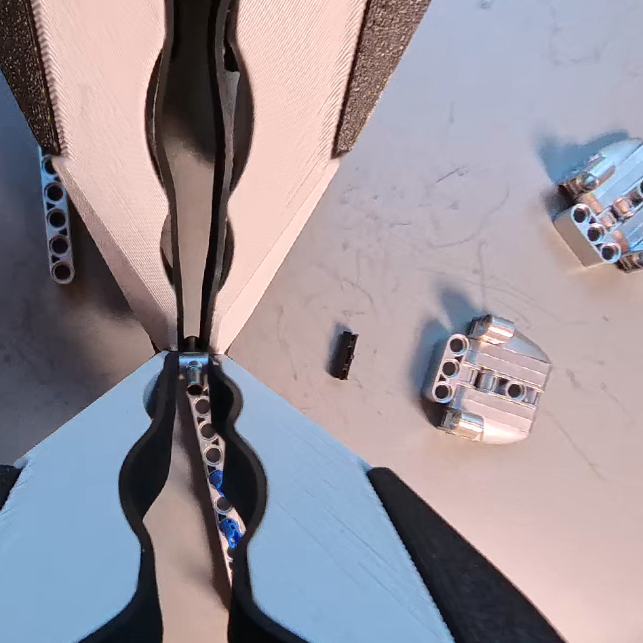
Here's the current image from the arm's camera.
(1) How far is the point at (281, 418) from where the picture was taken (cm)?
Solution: 10.9 centimeters
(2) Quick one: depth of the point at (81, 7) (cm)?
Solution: 10.7 centimeters
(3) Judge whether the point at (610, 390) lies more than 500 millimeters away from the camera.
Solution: No
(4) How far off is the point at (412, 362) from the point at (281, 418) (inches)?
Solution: 3.9 inches
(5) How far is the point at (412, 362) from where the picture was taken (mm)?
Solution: 200 millimeters
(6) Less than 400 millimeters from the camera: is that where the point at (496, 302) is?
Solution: Yes
